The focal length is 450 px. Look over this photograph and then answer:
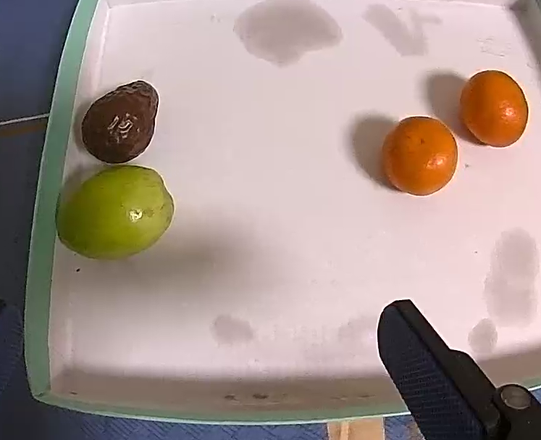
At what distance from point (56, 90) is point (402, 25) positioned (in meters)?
0.196

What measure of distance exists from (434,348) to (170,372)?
12.8 cm

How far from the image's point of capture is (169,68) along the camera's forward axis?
224 mm

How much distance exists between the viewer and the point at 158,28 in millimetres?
231

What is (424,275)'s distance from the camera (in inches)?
7.76

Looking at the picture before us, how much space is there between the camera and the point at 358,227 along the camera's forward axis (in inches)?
7.98

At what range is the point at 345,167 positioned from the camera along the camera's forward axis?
8.30 inches

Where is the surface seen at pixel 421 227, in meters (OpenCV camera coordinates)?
(0.072, 0.004, 0.204)

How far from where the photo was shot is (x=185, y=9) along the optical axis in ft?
0.774

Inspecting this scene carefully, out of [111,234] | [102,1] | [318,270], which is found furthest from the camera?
[102,1]

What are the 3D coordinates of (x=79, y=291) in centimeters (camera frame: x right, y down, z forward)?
(-8.7, 3.5, 19.1)

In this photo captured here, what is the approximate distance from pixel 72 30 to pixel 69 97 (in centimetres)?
3.9

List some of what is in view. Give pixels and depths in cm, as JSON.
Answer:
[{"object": "dark fruit", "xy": [120, 122], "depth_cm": 18.6}, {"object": "green fruit", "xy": [116, 212], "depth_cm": 17.1}]

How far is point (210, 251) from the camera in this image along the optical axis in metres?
0.198

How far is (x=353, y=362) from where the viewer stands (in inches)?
7.34

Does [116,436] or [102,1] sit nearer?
[116,436]

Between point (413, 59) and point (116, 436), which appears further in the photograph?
point (413, 59)

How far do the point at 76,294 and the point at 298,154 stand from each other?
124 mm
